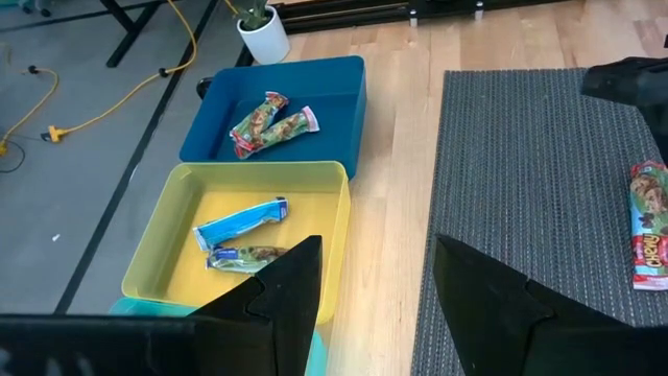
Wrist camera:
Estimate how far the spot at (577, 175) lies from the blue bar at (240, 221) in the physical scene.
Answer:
42.4 cm
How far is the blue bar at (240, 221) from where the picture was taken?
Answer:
45.0 cm
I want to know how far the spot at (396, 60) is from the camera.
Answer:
58.1 cm
